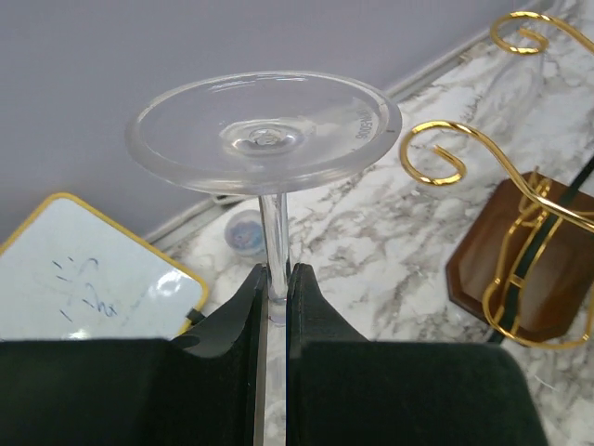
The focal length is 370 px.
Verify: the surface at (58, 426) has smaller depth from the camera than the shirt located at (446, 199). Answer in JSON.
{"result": null}

I want to know how far the surface at (196, 23) is from the surface at (110, 333). I need it in cm. Answer in JSON.
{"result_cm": 34.2}

Range to the surface at (531, 418) (cm)? Answer in JSON.
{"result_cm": 2.9}

